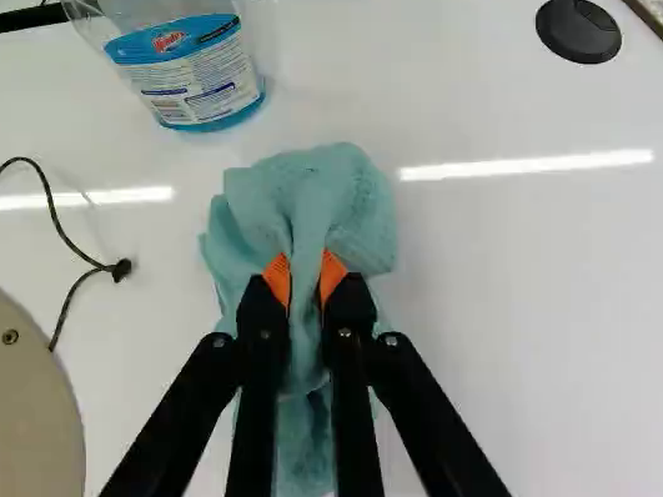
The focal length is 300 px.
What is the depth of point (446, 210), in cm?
26.6
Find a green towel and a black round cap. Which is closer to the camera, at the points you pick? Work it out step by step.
Green towel: at (314, 202), depth ≈ 15.4 cm
Black round cap: at (579, 30), depth ≈ 30.6 cm
Depths: 15.4 < 30.6
Closer to the camera: green towel
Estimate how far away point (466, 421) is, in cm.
22.0
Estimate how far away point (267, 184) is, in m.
0.164
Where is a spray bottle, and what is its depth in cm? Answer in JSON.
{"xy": [191, 64], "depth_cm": 21.8}
